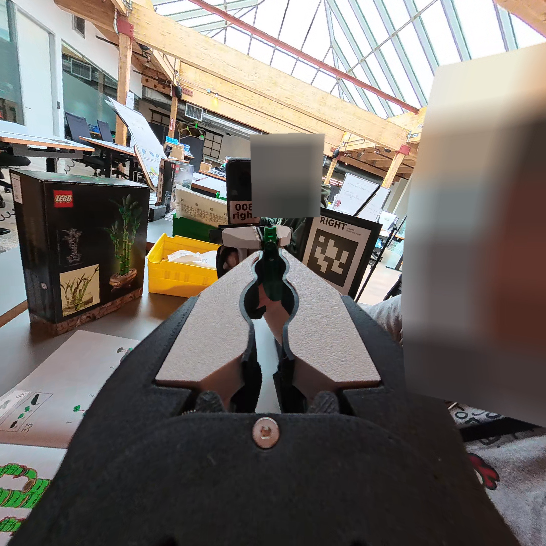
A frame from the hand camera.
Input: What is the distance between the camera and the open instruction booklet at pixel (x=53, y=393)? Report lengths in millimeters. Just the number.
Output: 317
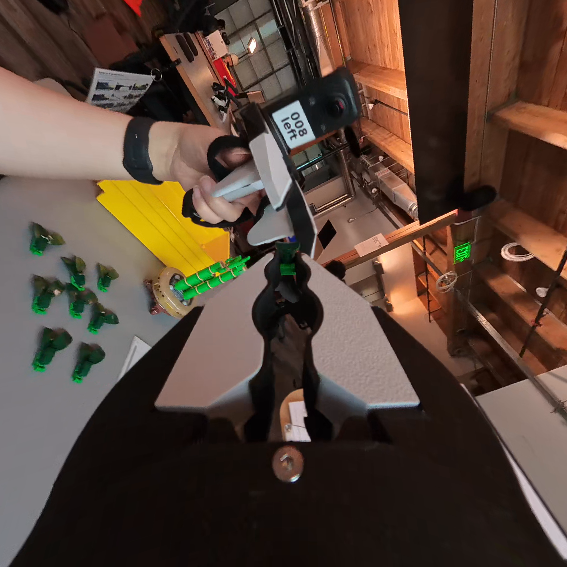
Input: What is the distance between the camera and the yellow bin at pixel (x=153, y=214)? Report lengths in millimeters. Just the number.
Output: 514
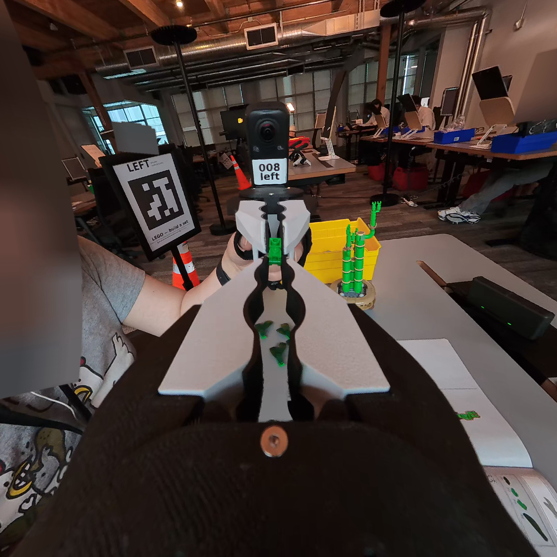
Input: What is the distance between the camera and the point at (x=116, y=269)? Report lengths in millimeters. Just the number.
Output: 412
